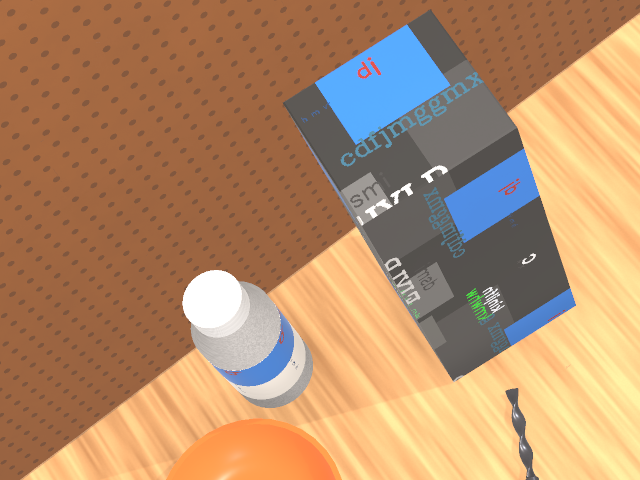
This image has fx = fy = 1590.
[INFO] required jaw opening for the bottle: 4.3cm
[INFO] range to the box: 65.5cm
